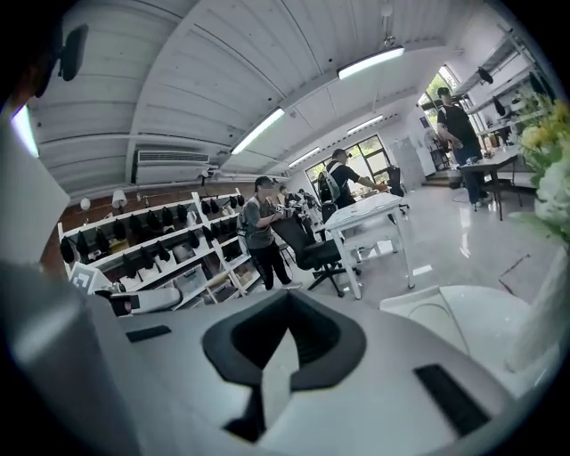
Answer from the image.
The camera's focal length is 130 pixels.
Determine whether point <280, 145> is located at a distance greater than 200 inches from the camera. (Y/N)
N
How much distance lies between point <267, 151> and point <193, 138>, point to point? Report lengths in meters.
2.126 meters
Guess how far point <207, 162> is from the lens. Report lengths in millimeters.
2229 millimeters
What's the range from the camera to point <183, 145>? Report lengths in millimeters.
1790 millimeters
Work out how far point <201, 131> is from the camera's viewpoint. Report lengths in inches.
68.3 inches
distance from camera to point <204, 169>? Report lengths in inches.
94.4 inches
